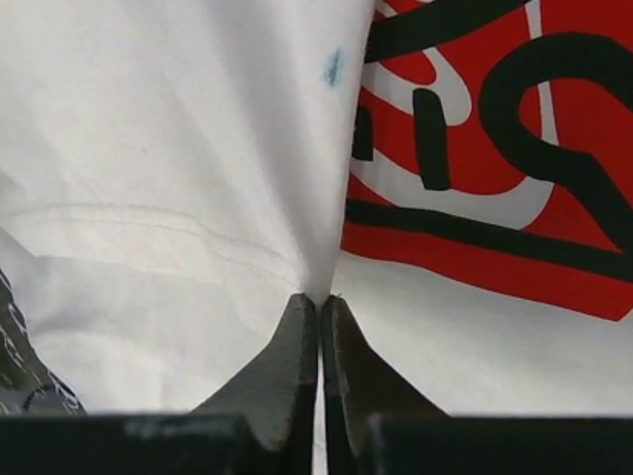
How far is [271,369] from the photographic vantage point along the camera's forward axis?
97 millimetres

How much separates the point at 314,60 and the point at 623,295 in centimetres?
8.0

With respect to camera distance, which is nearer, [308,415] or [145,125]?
[308,415]

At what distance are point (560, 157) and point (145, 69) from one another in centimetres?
11.4

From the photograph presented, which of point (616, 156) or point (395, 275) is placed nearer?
point (616, 156)

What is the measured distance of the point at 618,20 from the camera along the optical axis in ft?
0.306

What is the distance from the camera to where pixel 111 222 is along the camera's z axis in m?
0.220

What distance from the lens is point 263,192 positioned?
161 mm

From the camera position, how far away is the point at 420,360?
0.525ft

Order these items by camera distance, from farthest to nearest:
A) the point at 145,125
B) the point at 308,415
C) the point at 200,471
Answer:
the point at 145,125, the point at 308,415, the point at 200,471

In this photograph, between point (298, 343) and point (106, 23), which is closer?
point (298, 343)

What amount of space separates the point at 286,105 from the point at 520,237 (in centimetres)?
6.2

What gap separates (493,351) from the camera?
5.64 inches

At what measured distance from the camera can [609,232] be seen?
0.112 meters

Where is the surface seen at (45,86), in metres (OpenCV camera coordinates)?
(-0.090, -0.050, 0.199)

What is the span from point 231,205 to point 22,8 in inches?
3.61

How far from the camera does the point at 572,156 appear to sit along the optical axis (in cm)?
10.9

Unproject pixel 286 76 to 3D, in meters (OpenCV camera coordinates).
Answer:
(-0.007, -0.037, 0.139)

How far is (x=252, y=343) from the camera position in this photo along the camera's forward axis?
0.682 feet

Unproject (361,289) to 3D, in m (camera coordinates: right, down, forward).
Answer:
(0.012, 0.014, 0.159)

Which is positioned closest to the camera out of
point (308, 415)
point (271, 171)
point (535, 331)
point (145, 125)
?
point (308, 415)

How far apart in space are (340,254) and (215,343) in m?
0.087

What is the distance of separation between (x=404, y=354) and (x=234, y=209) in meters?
0.063
